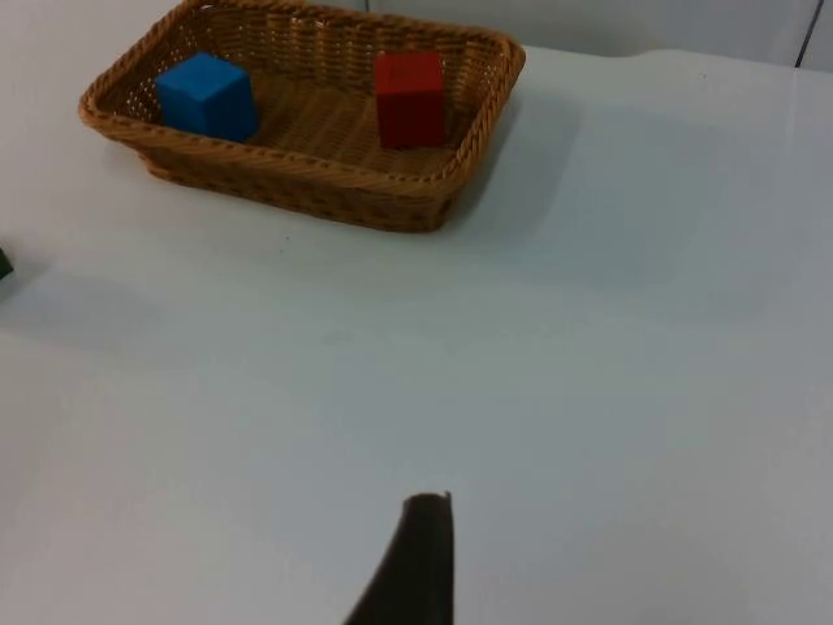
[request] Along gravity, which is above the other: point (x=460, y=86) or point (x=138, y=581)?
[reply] point (x=460, y=86)
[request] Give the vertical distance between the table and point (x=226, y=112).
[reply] 4.3 cm
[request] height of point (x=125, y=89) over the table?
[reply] 5.3 cm
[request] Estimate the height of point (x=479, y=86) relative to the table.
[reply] 3.4 cm
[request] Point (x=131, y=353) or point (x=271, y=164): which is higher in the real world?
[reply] point (x=271, y=164)
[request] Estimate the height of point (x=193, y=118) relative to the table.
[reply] 4.4 cm
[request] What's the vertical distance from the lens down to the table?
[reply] 38.3 cm
